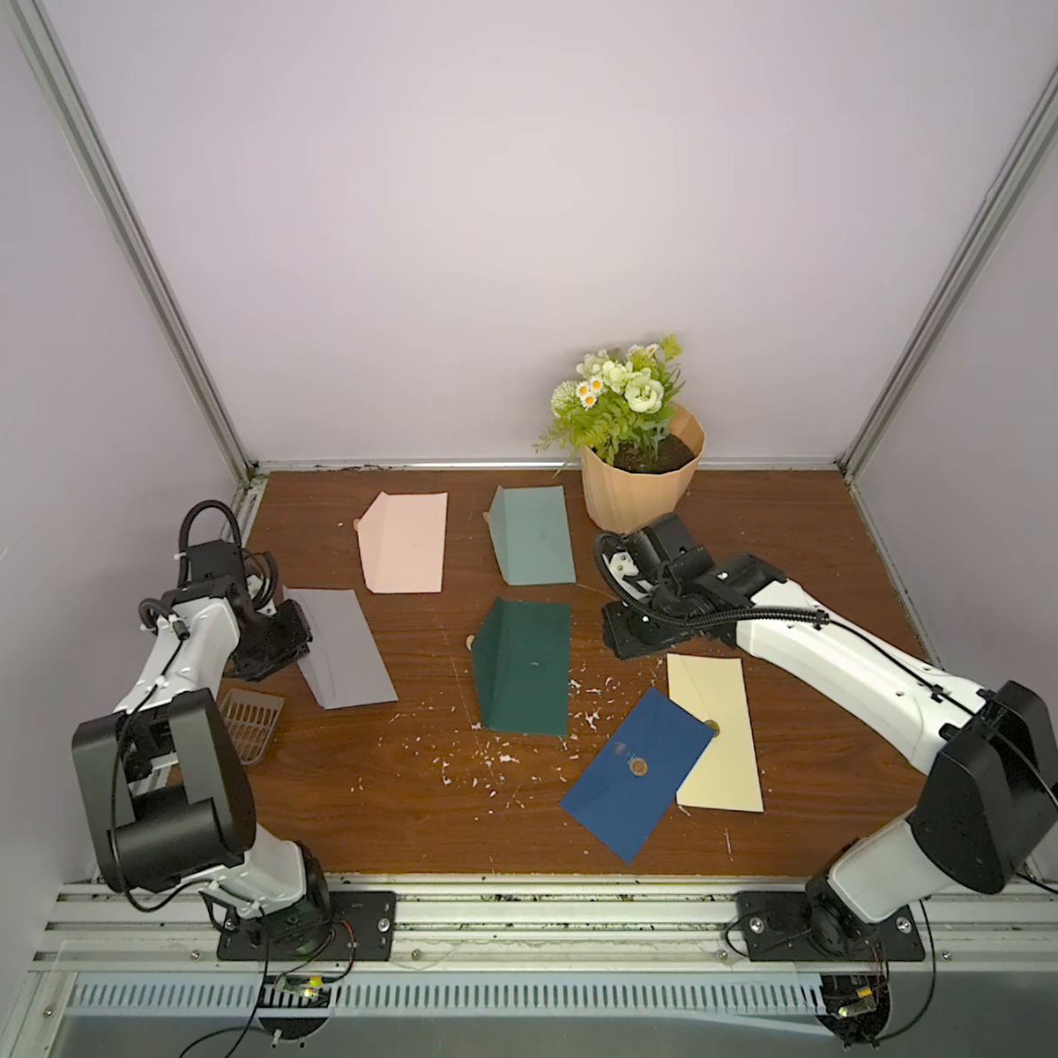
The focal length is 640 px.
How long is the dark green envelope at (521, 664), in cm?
21.5
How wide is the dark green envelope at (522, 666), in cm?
14.8
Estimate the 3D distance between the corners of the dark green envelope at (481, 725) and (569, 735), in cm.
12.7
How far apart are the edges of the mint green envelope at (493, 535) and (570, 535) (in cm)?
13.8
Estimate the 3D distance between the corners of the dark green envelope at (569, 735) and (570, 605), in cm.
21.0
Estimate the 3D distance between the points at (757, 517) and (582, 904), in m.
0.70
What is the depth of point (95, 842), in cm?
43.8
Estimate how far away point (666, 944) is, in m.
0.74
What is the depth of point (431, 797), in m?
0.85
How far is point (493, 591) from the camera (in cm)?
106.2
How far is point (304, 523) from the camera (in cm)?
116.0
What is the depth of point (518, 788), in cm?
85.2
